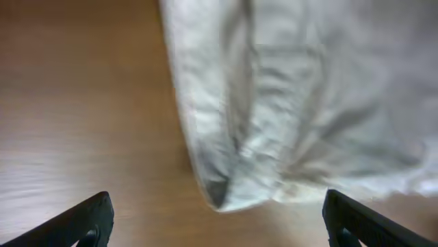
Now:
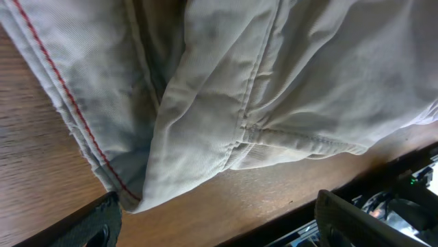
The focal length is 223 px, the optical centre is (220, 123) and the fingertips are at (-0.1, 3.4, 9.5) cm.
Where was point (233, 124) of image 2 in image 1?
[273, 170]
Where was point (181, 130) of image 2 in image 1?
[245, 170]
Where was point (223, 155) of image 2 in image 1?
[267, 187]
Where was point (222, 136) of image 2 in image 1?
[267, 176]
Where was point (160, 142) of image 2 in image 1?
[235, 175]
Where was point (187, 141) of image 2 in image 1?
[248, 176]
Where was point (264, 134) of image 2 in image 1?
[289, 177]
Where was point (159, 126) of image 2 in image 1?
[234, 167]
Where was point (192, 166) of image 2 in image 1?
[251, 189]
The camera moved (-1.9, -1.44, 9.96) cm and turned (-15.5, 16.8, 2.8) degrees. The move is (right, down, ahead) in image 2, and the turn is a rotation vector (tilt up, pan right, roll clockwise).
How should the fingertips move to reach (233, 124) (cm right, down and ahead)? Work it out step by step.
Match in image 1: (273, 170)
Lens distortion: small
Without the rotation = (273, 170) rotated by (15.5, -16.8, -2.8) degrees = (207, 107)
Disparity in x = 207 - 233 = -26 px
Pixels from centre = 207 - 220 = -13 px
Depth = (focal length × move right - pixels from centre × move ahead) / disparity = (223 × (-1.9) - (-13) × 9.96) / (-26) = (-423.7 - (-129.48)) / (-26) = -294.22 / (-26) = 11.3 cm
Right of the camera = (x - centre x) × depth / focal length = (233 - 220) × 11.3 / 223 = 0.7 cm
Down from the camera = (y - centre y) × depth / focal length = (124 - 123) × 11.3 / 223 = 0.1 cm
From the fingertips = (right, down, depth) - fingertips = (0.7, 0.1, 11.3) - (-0.1, 3.4, 9.5) = (0.8, -3.3, 1.8) cm
Would closing now pinch that exact spot? no
